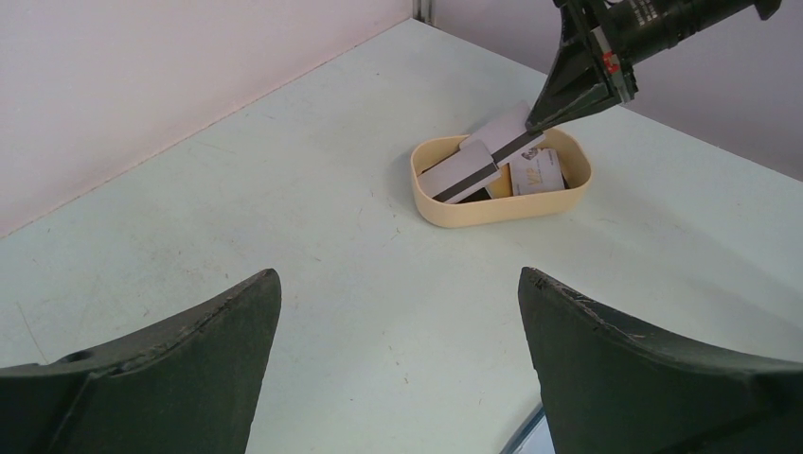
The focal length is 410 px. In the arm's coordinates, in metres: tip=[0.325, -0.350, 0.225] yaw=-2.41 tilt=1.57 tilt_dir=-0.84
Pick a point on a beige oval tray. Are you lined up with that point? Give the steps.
Beige oval tray: at (461, 215)
Where the gripper would land if lowered vertically: (404, 426)
Offset right in the picture: about 0.059 m
Offset up in the picture: about 0.187 m
Picture right, in the arm's axes = (cos(yaw), sin(yaw)) = (cos(-2.41), sin(-2.41)) = (-0.744, -0.668)
Picture up, in the arm's axes = (-sin(yaw), cos(yaw)) = (0.668, -0.744)
Move = offset right * picture right + offset up * picture up = 0.059 * (-0.744, -0.668) + 0.187 * (0.668, -0.744) = (0.081, -0.179) m
New position = tip + move = (0.325, -0.350) + (0.081, -0.179) = (0.406, -0.529) m
Length of the move = sqrt(0.081^2 + (-0.179)^2) = 0.196 m
Lined up (within 0.02 m)? 0.196 >= 0.02, so no
